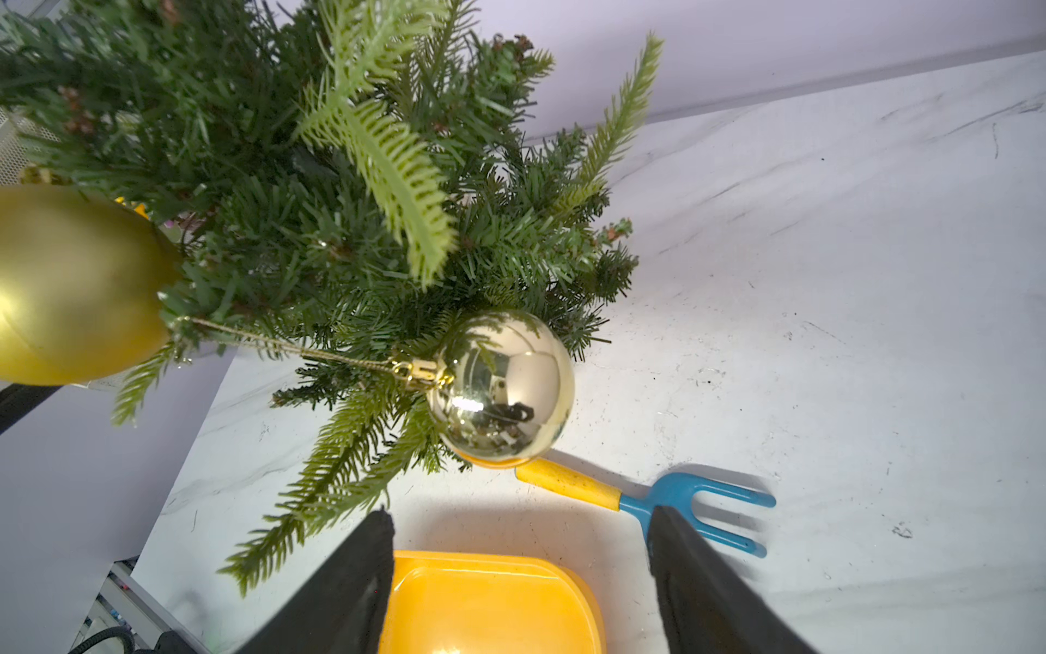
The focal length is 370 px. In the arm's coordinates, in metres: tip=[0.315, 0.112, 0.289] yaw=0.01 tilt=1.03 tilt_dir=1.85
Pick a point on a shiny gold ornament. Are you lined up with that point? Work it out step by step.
Shiny gold ornament: pixel (89, 262)
Where the gripper would land if lowered straight down: (647, 537)
Offset right in the picture ≈ -0.105 m
Offset up in the picture ≈ 0.062 m
Picture right, in the arm's axes = (cos(yaw), sin(yaw)) = (cos(0.01), sin(0.01)) = (1.000, 0.010)
Picture up, in the arm's axes = (-sin(yaw), cos(yaw)) = (-0.010, 1.000)
Move = offset right · picture right + offset up · picture up = -0.105 · (1.000, 0.010) + 0.062 · (-0.010, 1.000) = (-0.106, 0.061) m
Target = tip + move = (0.315, 0.112) + (-0.106, 0.061) = (0.209, 0.173) m
Length of the move = √((-0.106)² + 0.061²) = 0.122 m
Lined up (within 0.02 m)? 0.122 ≥ 0.02, so no
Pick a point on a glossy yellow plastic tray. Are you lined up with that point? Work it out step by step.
Glossy yellow plastic tray: pixel (466, 603)
Where the gripper would land if lowered straight down: (647, 537)
Offset right in the picture ≈ -0.176 m
Offset up in the picture ≈ -0.052 m
Picture right, in the arm's axes = (cos(yaw), sin(yaw)) = (cos(0.01), sin(0.01)) = (1.000, 0.010)
Picture up, in the arm's axes = (-sin(yaw), cos(yaw)) = (-0.010, 1.000)
Move = offset right · picture right + offset up · picture up = -0.176 · (1.000, 0.010) + (-0.052) · (-0.010, 1.000) = (-0.175, -0.054) m
Target = tip + move = (0.315, 0.112) + (-0.175, -0.054) = (0.140, 0.058) m
Length of the move = √((-0.175)² + (-0.054)²) = 0.183 m
Lined up (within 0.02 m)? 0.183 ≥ 0.02, so no
